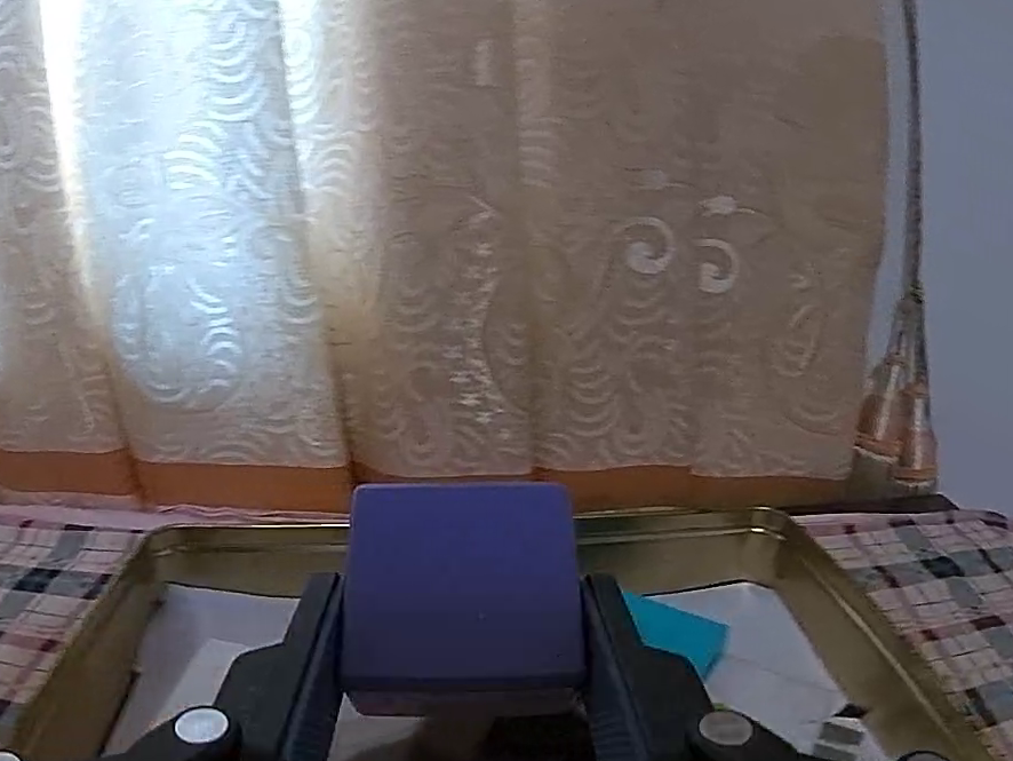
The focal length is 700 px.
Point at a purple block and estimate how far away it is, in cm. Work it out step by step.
Location: (459, 585)
Edges: (343, 598), (580, 595)
Apparent size = sqrt((580 - 343)^2 + (598 - 595)^2) = 237 px
Real size ≈ 3.8 cm
Depth = focal length * real size / apparent size = 700 * 3.8 / 237 = 11.2 cm
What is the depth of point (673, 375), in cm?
37.3
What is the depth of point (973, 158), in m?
0.380
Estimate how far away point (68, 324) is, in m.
0.368
